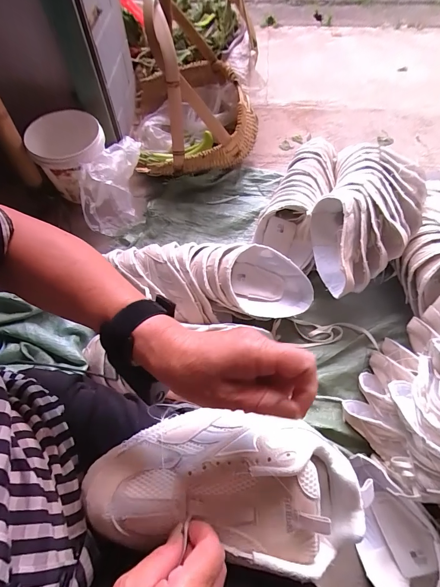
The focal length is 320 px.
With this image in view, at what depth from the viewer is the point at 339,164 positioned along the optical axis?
92.7 centimetres

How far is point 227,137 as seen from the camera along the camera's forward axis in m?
0.88

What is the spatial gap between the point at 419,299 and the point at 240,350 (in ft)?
2.26

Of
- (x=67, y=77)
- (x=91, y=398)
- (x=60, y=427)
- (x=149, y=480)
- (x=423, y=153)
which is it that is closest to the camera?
(x=149, y=480)

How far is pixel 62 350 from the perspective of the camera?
638 mm

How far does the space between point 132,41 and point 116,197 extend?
624mm

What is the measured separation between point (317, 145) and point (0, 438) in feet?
3.21

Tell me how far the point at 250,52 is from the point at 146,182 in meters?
0.57

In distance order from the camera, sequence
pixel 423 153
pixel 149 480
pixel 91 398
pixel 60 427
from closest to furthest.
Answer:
1. pixel 149 480
2. pixel 60 427
3. pixel 91 398
4. pixel 423 153

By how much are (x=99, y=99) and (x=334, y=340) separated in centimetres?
88.7

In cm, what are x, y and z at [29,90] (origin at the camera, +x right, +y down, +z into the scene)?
(-56.0, -59.7, 93.9)

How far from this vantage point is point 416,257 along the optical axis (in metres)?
0.76

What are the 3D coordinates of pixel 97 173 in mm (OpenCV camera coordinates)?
(-322, -316, 841)

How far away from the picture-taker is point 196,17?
120.5 cm

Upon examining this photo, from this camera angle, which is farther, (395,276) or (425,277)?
(395,276)

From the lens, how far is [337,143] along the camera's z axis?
1.22m

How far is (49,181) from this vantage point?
916mm

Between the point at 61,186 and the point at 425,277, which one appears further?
the point at 61,186

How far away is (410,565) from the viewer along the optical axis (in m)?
0.57

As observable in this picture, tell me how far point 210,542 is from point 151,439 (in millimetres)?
114

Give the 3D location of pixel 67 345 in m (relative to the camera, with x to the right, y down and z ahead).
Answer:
(-0.307, 0.104, 0.642)

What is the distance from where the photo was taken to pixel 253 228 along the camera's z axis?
96.5 centimetres

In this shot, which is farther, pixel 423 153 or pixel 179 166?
pixel 423 153
